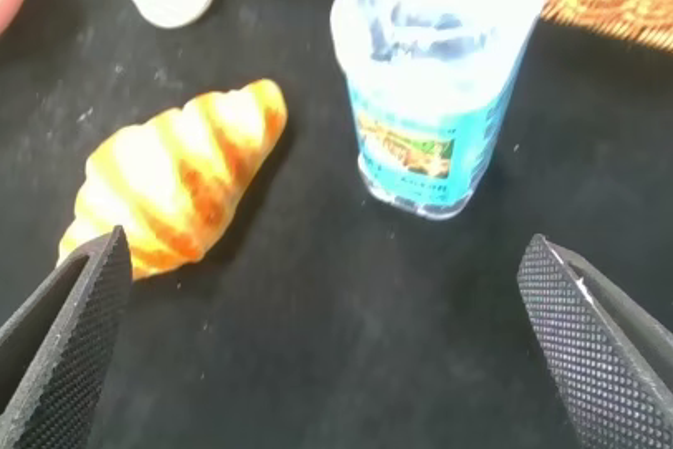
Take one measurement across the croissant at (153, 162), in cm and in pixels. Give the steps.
Real span: about 7.5 cm
Edge pixels: (109, 137), (236, 209)
Apparent span = sqrt((236 - 109)^2 + (209 - 137)^2) = 146 px
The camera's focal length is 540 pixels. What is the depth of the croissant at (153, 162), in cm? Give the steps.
Distance from the camera = focal length * real span / apparent span = 540 * 7.5 / 146 = 27.7 cm
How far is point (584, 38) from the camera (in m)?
0.273
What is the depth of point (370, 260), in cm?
27.1
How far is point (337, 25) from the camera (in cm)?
16.6
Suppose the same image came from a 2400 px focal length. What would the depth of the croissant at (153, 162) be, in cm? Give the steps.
Distance from the camera = focal length * real span / apparent span = 2400 * 7.5 / 146 = 123.3 cm
